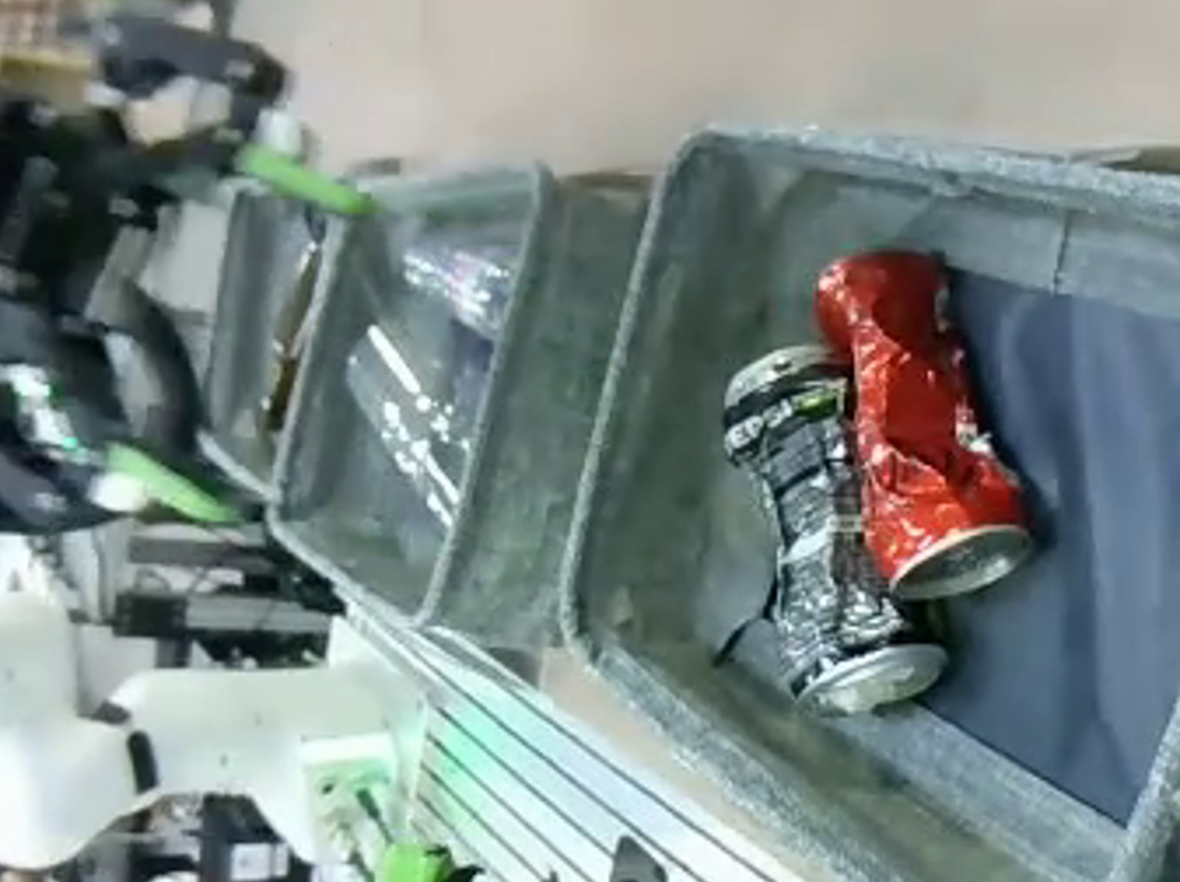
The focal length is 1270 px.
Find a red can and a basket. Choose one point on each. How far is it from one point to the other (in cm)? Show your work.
Red can: at (919, 418), depth ~ 44.2 cm
Basket: at (709, 372), depth ~ 53.1 cm
Offset across the image ~ 8.2 cm
Depth offset = 53.1 - 44.2 = 8.9 cm
Straight-line distance = sqrt(offset across the image**2 + depth offset**2) = sqrt(8.2**2 + 8.9**2) = 12.1 cm
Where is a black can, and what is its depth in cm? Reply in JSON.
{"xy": [817, 533], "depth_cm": 47.3}
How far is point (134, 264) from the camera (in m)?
0.34
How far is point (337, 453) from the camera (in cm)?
77.9
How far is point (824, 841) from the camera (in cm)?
39.7
